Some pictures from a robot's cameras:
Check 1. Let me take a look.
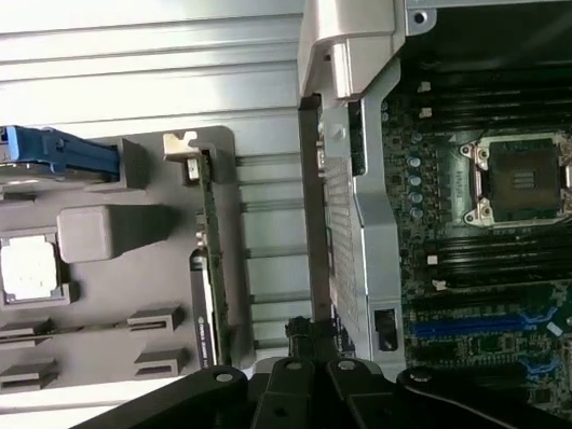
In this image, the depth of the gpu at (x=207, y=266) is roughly 285 millimetres.
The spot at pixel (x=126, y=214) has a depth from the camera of 250 millimetres.
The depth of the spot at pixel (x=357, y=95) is 203 millimetres.
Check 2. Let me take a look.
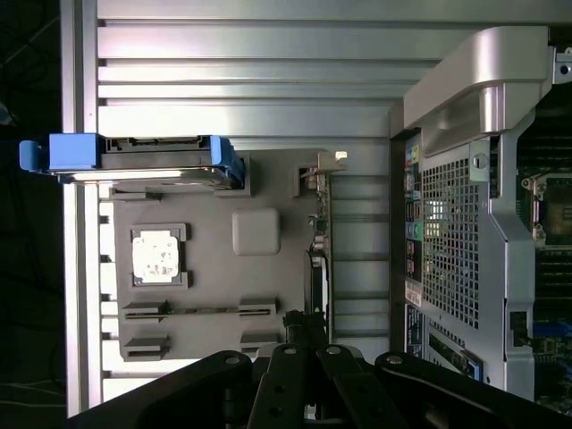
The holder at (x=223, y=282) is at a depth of 355 millimetres.
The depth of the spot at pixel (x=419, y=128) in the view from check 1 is 345 millimetres.
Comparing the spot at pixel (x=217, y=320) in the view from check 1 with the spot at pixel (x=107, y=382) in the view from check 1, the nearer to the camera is the spot at pixel (x=217, y=320) in the view from check 1.
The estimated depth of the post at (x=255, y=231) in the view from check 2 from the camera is 214 millimetres.
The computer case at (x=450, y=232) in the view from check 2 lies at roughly 255 millimetres from the camera.
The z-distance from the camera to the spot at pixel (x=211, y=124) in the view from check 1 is 364 millimetres.
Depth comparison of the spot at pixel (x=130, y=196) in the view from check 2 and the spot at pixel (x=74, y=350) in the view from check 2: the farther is the spot at pixel (x=74, y=350) in the view from check 2.
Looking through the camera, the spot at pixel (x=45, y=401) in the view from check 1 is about 374 millimetres away.
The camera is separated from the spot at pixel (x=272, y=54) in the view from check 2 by 358 millimetres.
